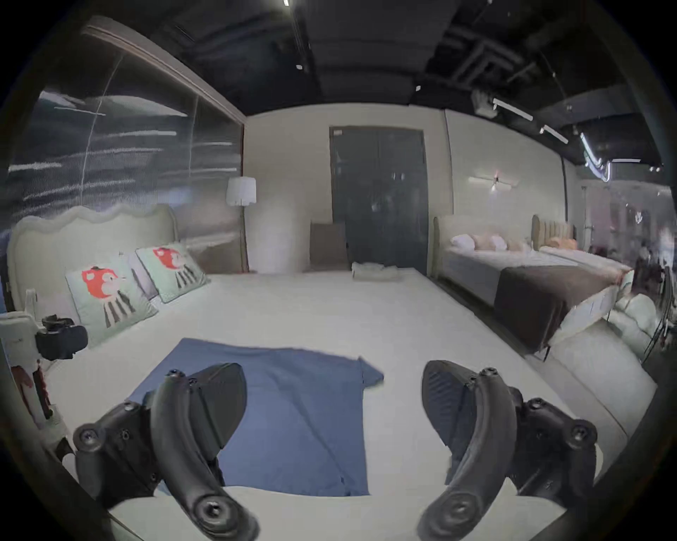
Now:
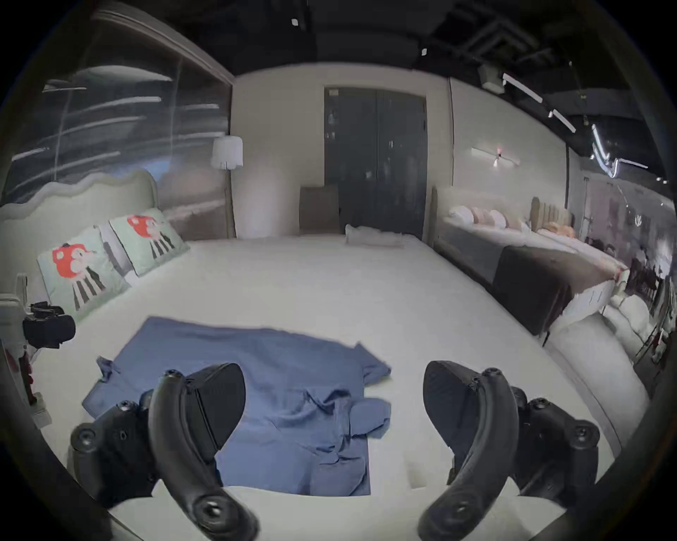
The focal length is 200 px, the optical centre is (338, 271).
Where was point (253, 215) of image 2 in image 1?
[265, 249]
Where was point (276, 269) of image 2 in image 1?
[292, 302]
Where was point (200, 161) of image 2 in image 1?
[217, 197]
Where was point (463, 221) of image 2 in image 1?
[464, 248]
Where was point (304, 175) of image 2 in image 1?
[314, 212]
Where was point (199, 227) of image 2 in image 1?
[217, 259]
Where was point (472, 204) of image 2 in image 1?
[472, 231]
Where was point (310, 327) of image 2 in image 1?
[322, 347]
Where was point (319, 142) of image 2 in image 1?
[327, 180]
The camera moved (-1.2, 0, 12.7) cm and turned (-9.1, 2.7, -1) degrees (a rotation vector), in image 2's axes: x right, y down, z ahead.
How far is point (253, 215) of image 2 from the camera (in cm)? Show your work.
Same point in image 1: (265, 249)
Lens distortion: too large to triangulate
Estimated depth ~ 260.2 cm
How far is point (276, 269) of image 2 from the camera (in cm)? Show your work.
Same point in image 1: (292, 302)
Lens distortion: small
Without the rotation = (292, 302) rotated by (9.1, -2.7, 1) degrees = (282, 269)
Parallax in x = 282 - 276 = 6 px, too small to triangulate
Estimated depth ~ 73.9 cm
